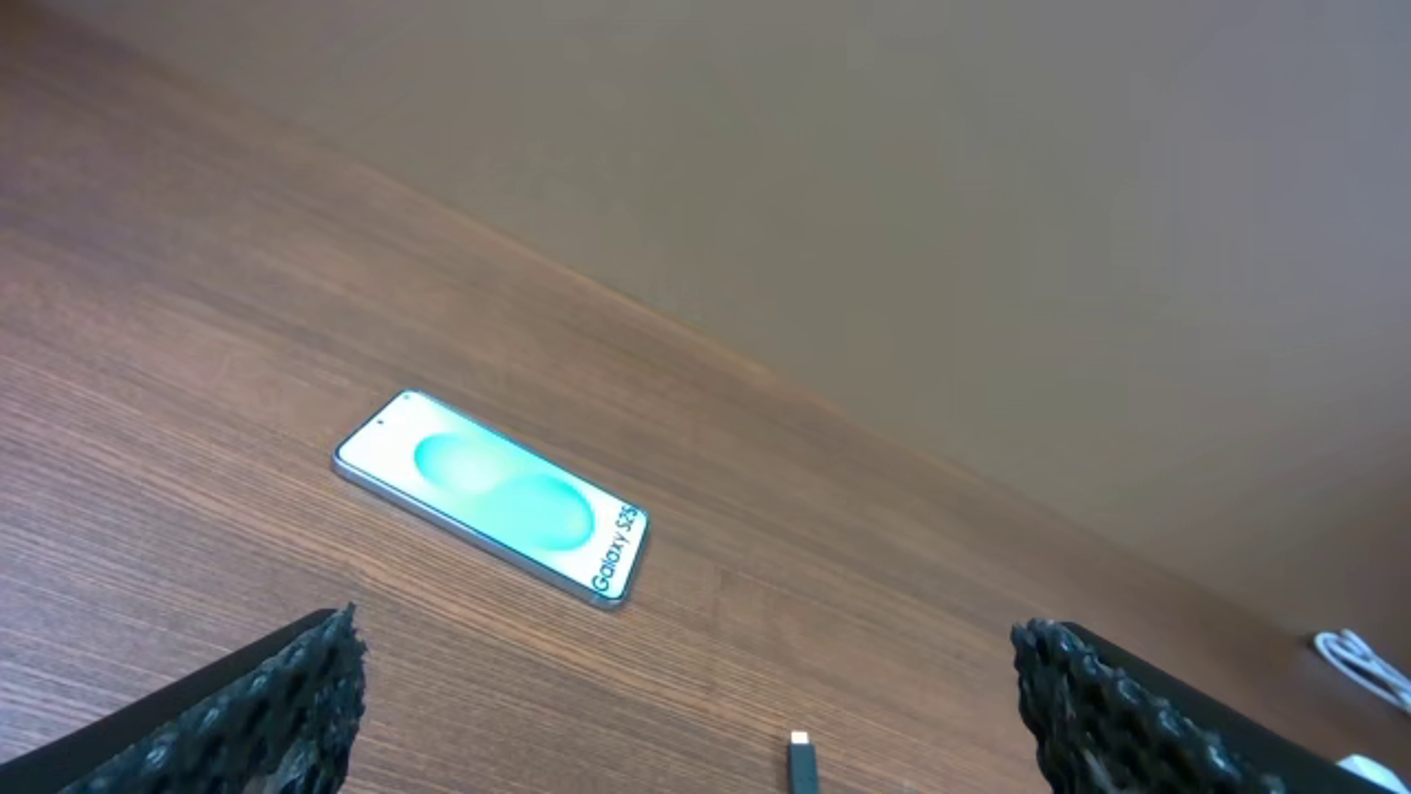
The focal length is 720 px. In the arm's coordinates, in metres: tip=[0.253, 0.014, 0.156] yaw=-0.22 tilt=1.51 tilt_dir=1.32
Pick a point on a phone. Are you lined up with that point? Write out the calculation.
Phone: pixel (424, 455)
Going straight down, the gripper lands: below the image
Error right in the image ≈ -0.065 m
Error up in the image ≈ 0.217 m
Image right, in the arm's axes = (cos(yaw), sin(yaw)) = (cos(-0.22), sin(-0.22)) = (0.976, -0.218)
Image up, in the arm's axes = (-sin(yaw), cos(yaw)) = (0.218, 0.976)
Move = error right × image right + error up × image up = -0.065 × (0.976, -0.218) + 0.217 × (0.218, 0.976) = (-0.016, 0.226) m
New position = tip + move = (0.253, 0.014) + (-0.016, 0.226) = (0.237, 0.240) m
Distance to move = √((-0.016)² + 0.226²) = 0.227 m
Lined up (within 0.02 m)? 0.227 ≥ 0.02, so no
